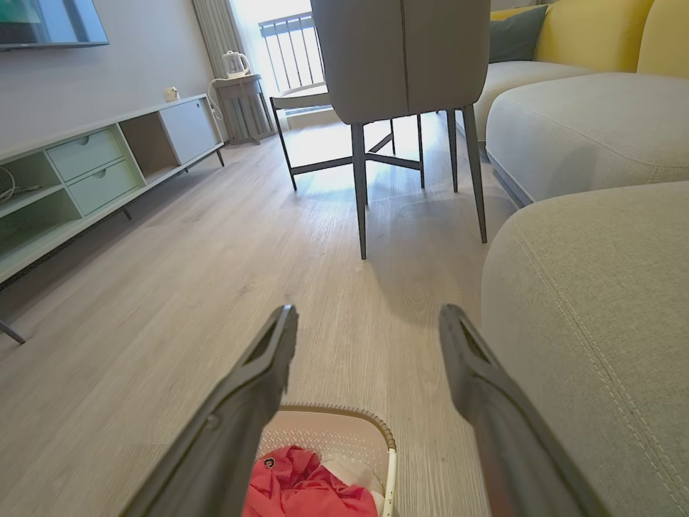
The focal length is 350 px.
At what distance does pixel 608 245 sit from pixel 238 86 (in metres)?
3.01

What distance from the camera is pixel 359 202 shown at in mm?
1100

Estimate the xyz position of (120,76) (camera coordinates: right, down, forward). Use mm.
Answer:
(-1384, -1126, 2205)

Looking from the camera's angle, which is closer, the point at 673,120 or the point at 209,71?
the point at 673,120

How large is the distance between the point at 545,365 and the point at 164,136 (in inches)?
89.67

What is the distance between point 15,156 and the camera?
4.442 ft

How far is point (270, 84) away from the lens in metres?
3.15

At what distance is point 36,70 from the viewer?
1735 millimetres

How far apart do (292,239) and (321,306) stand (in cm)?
46.7

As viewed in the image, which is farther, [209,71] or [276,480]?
[209,71]

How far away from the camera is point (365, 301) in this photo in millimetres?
937

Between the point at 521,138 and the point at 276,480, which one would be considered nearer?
the point at 276,480

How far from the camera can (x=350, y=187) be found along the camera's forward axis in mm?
1731

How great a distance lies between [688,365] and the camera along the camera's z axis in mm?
225

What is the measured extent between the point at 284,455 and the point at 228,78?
2887 mm

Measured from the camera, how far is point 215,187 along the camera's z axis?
2.25 m

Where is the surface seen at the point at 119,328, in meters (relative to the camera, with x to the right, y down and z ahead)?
(-0.677, 0.210, 1.093)
